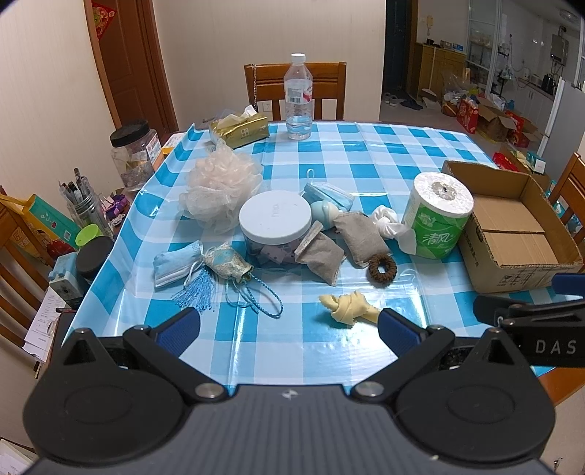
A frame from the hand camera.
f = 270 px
- Please report the distance between the lens and pixel x=130, y=249. Tell me briefly.
- Somewhere near 0.38 meters.
- How far does pixel x=376, y=70 lie from the point of view of this shot? Tell me briefly.
- 1.76 meters, roughly.
- How far from the camera would you say pixel x=138, y=59 is? Tell me briefly.
- Maybe 1.49 meters.
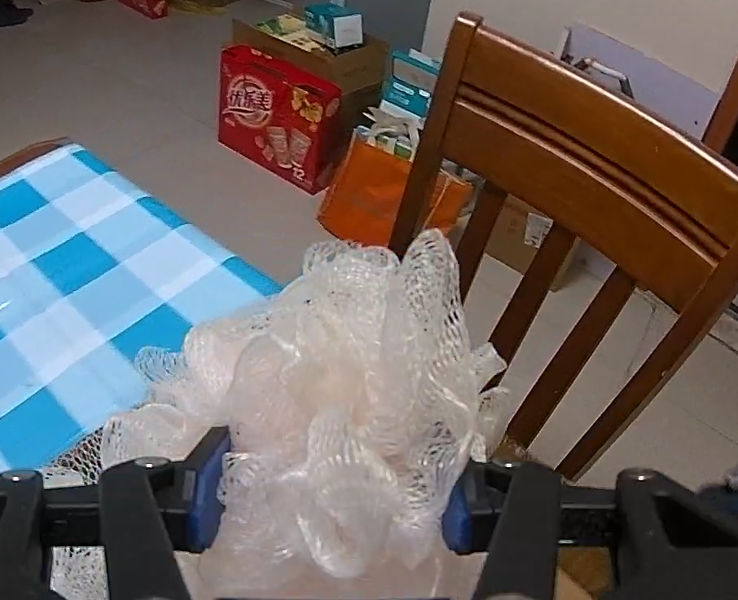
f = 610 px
- Please report the distance between the lens and pixel x=530, y=505. Tell me briefly.
- Somewhere near 0.08 meters.
- How far does pixel x=507, y=597 lie from the point of view of this shot? Tell me briefly.
- 0.06 meters, roughly.
- How far from the camera would you say pixel x=661, y=550 is? Tell me briefly.
- Maybe 0.07 meters.
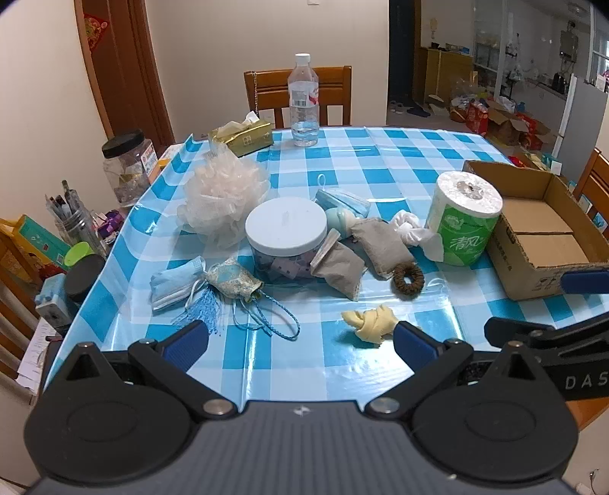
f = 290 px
- Please report the distance between the lens and pixel x=155, y=324. Tell me briefly.
- Somewhere near 0.32 meters.
- How far does pixel x=85, y=118 lie from the point of view of this shot? Tell me briefly.
- 0.95 meters, roughly.
- How far from the camera would you say pixel x=74, y=130 is? Tell me briefly.
- Maybe 0.89 meters.
